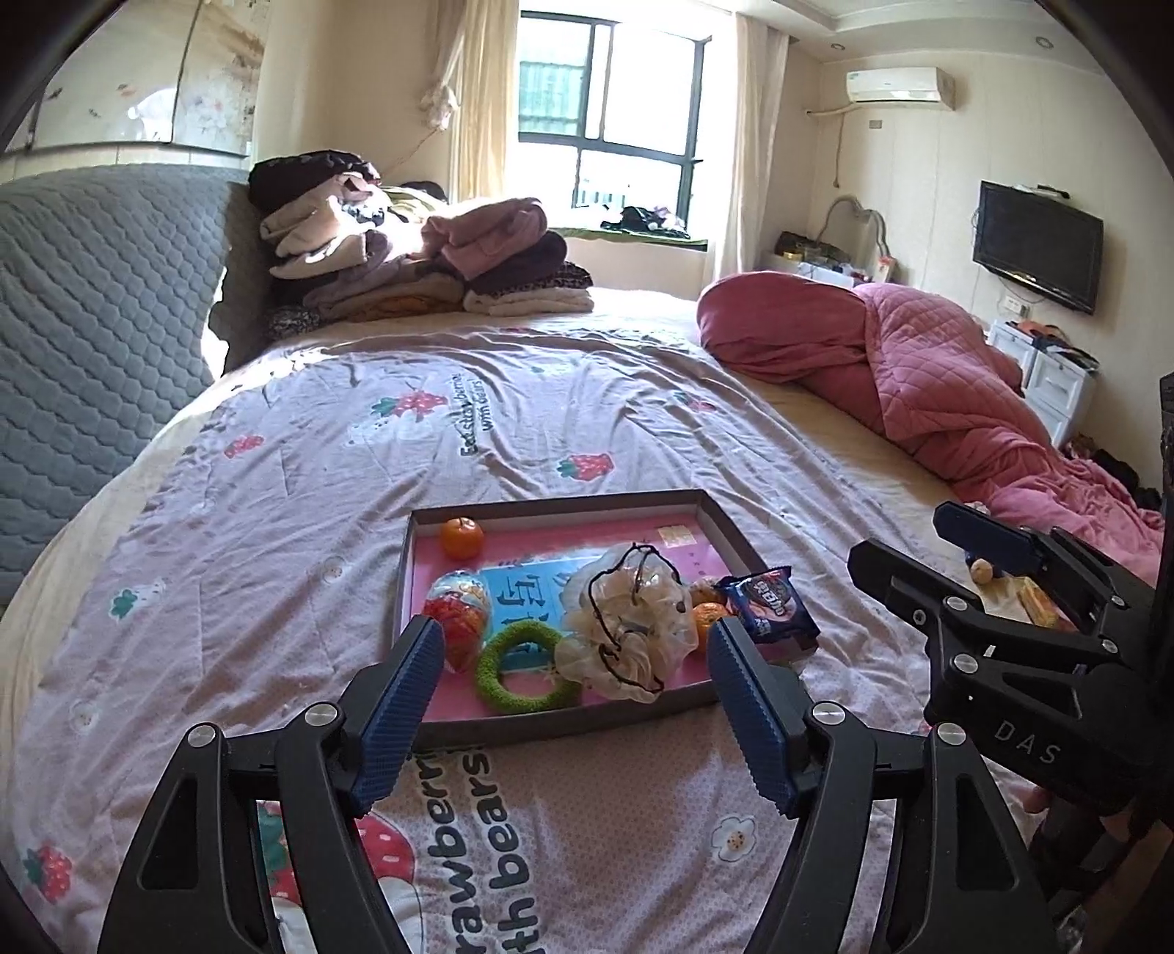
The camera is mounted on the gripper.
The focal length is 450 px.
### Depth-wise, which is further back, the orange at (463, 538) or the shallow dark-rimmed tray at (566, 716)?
The orange

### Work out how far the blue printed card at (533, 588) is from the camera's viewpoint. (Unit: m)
0.377 m

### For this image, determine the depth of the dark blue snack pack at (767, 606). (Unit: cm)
30.8 cm

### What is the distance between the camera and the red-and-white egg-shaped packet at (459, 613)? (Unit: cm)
28.7 cm

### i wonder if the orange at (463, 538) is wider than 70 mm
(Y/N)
N

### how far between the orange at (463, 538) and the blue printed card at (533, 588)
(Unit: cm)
7.6 cm

